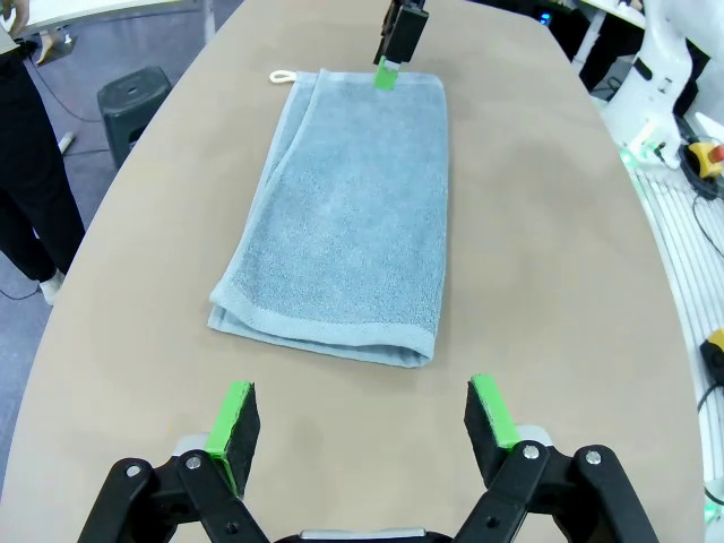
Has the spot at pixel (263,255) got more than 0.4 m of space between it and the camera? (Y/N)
N.
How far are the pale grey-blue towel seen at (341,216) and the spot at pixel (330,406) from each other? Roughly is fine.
~0.16 m.
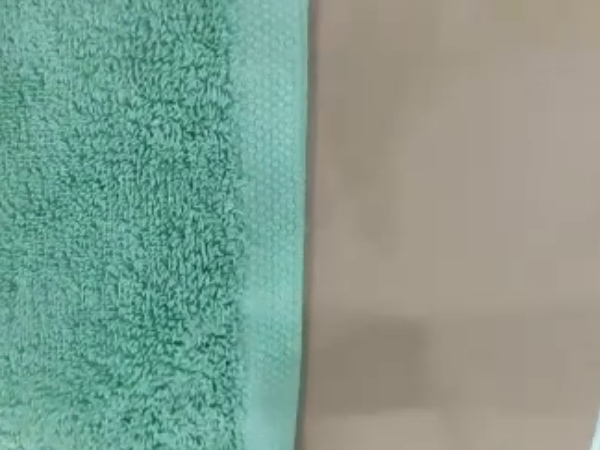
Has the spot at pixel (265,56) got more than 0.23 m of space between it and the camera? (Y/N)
N.
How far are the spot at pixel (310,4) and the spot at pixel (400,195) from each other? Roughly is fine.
~0.05 m.
